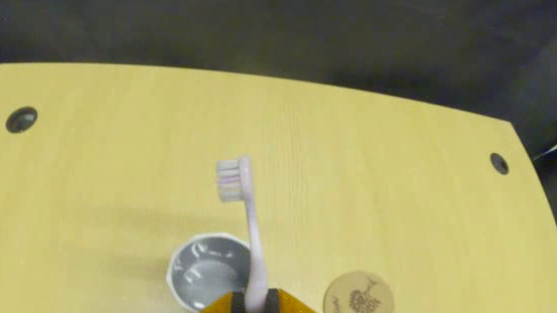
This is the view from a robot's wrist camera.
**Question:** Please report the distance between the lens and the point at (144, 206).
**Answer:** About 38.0 centimeters

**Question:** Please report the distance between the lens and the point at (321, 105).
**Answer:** About 57.8 centimeters

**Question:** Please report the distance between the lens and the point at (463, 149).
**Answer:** About 61.0 centimeters

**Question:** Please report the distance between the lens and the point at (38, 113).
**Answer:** About 43.2 centimeters

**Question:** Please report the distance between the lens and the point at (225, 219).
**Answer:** About 39.1 centimeters

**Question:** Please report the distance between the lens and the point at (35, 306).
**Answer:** About 25.3 centimeters

